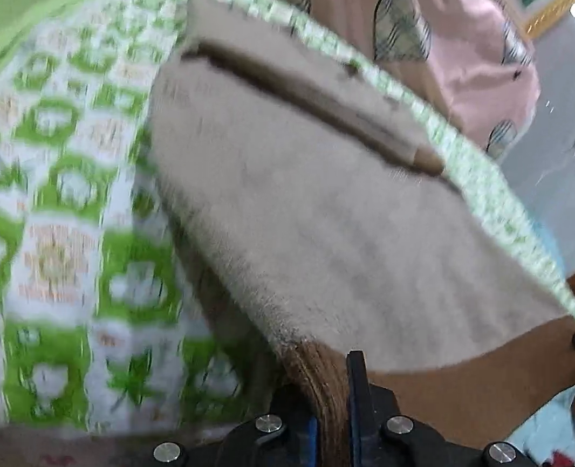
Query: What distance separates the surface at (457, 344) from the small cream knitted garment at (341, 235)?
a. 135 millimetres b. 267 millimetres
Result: a. 135 millimetres
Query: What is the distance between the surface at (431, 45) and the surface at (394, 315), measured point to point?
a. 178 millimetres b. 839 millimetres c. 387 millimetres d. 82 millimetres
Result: b. 839 millimetres
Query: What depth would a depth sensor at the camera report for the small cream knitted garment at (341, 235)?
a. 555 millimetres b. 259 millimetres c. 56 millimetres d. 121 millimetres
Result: b. 259 millimetres
